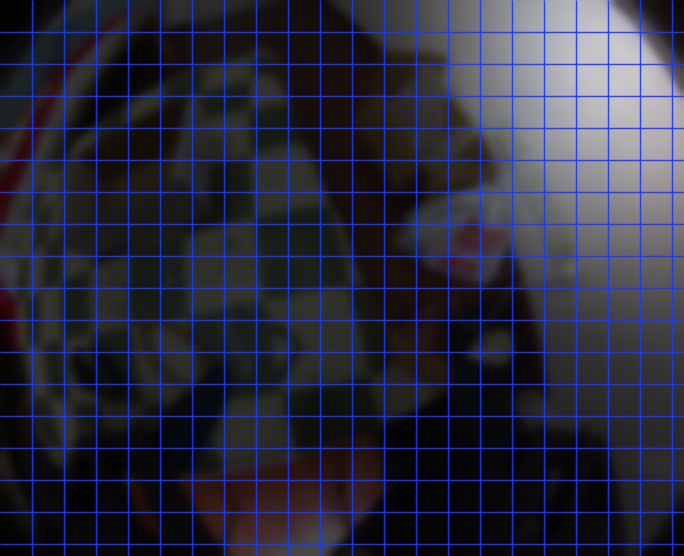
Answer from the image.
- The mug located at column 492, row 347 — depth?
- It's roughly 55.8 cm from the lens.
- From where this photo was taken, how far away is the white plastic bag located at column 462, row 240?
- The depth is 53.2 cm.
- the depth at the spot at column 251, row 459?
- I'd estimate 19.0 cm.
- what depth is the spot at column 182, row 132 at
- 16.4 cm.
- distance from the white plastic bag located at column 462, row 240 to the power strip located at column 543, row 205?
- My estimate is 24.1 cm.
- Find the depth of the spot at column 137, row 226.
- It's about 19.1 cm away.
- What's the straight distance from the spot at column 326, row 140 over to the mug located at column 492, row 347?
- Somewhere around 77.1 cm.
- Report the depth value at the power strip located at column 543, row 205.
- Its depth is about 46.5 cm.
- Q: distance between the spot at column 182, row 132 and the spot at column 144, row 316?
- ~17.3 cm
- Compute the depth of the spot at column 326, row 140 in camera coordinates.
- Roughly 74.9 cm.
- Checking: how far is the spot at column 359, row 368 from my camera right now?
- Approximately 21.1 cm.
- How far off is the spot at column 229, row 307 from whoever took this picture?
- About 21.3 cm.
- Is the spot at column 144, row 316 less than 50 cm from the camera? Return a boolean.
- true
